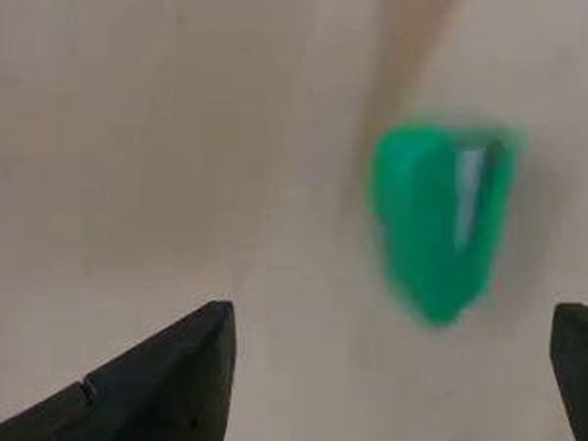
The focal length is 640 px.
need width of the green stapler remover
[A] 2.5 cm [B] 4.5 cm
A
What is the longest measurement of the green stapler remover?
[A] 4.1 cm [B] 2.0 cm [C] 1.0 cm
A
